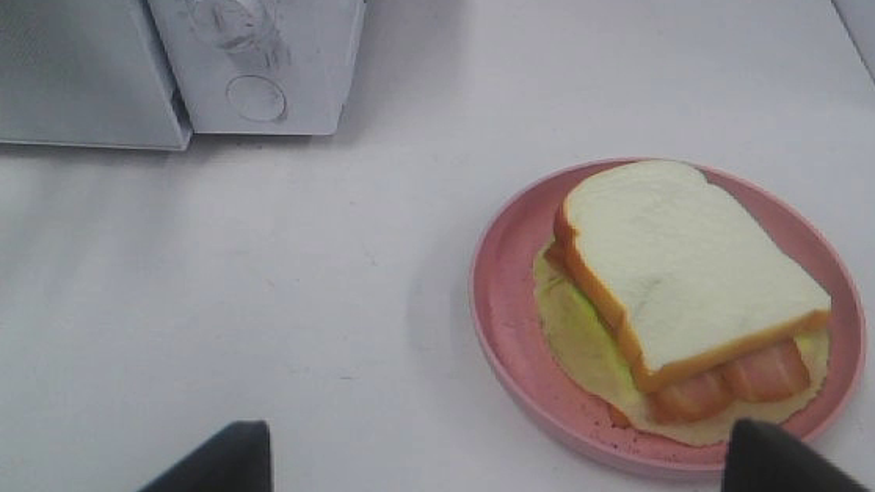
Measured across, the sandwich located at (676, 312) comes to 16.1 centimeters.
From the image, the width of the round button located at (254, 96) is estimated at 3.5 centimeters.
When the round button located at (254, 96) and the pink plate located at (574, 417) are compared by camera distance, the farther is the round button.
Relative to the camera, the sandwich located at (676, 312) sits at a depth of 38.3 centimeters.
